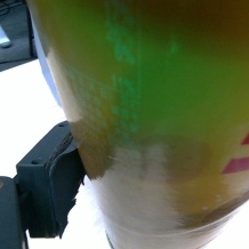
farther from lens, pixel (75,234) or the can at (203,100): Pixel (75,234)
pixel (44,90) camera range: 514 mm
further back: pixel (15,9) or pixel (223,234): Pixel (15,9)
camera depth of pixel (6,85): 526 mm
